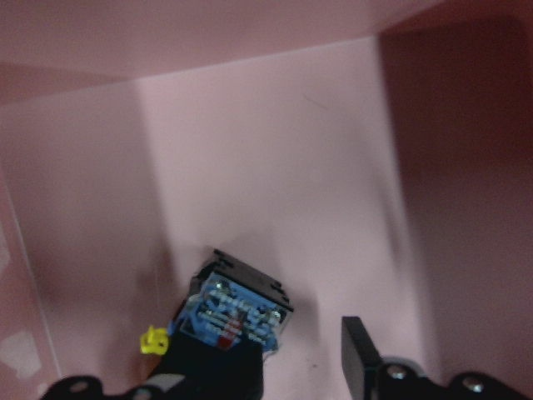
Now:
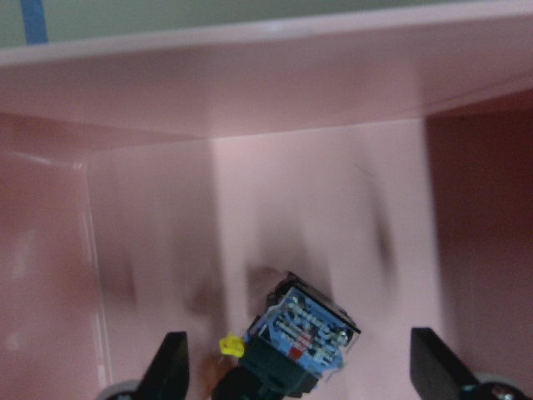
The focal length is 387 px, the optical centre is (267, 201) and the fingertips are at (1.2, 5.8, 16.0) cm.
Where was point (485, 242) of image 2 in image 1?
[452, 175]
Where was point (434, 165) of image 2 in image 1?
[391, 90]
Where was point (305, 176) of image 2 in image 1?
[248, 118]
